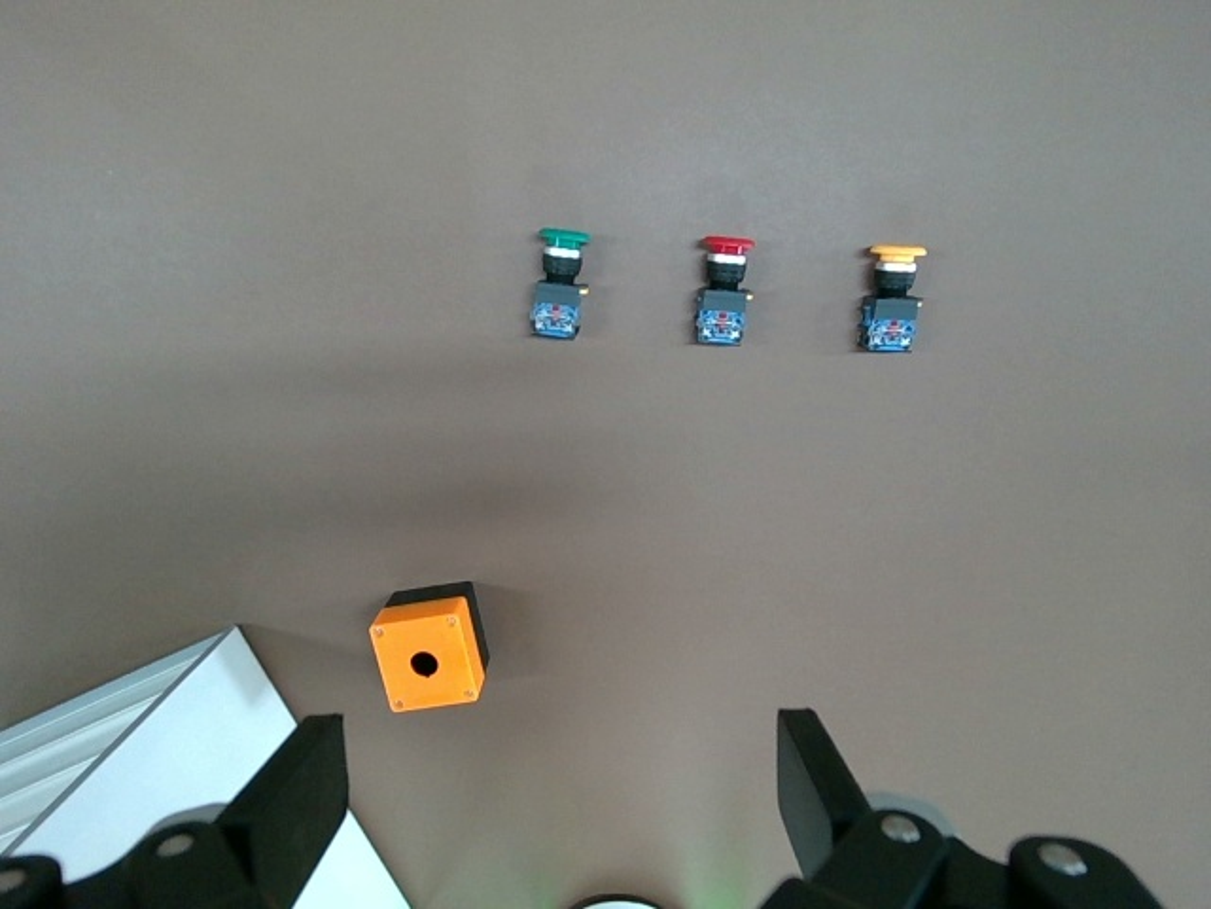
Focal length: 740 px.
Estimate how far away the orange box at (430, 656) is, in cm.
60.1
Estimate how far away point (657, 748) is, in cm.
66.2
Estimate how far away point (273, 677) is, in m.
0.645
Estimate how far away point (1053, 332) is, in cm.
56.6
